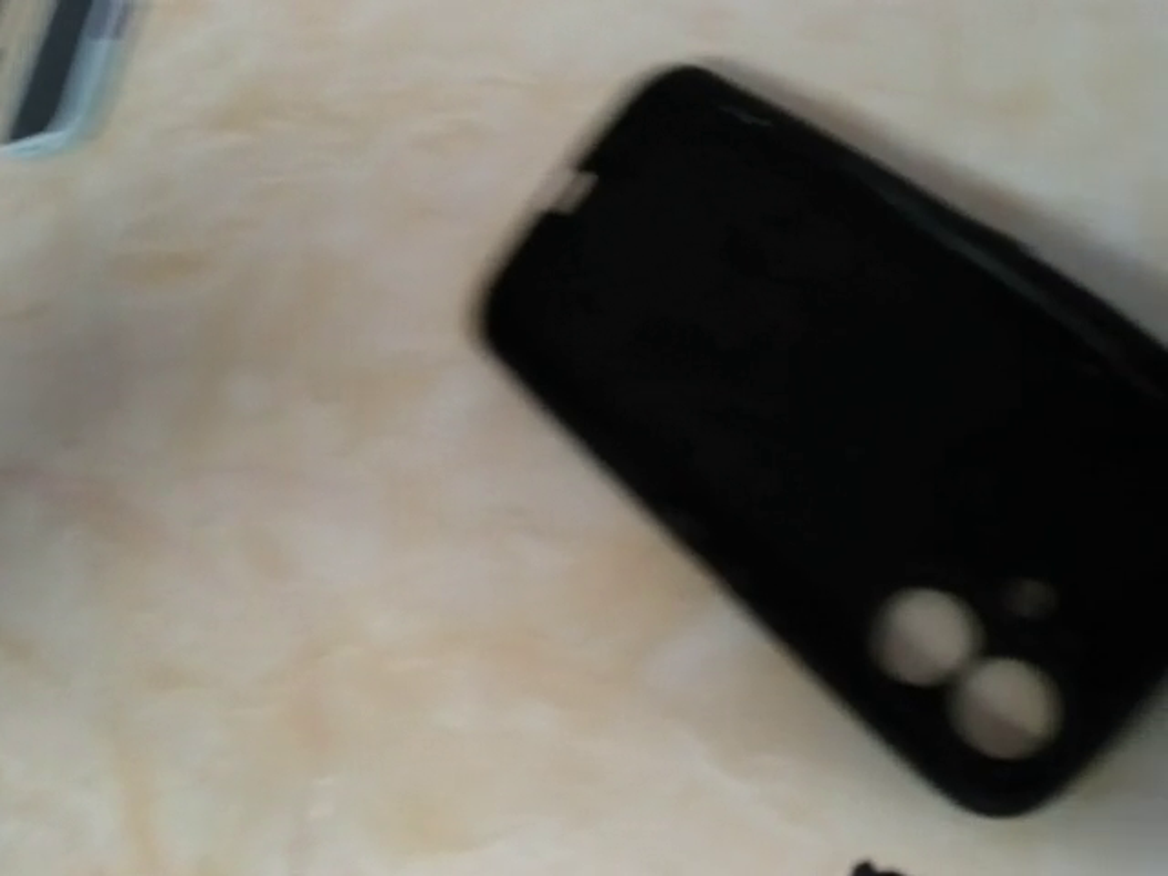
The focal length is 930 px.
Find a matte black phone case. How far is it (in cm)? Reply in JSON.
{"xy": [858, 400], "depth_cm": 16.2}
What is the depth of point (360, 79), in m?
0.260
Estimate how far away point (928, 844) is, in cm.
14.4
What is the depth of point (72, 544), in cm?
29.2
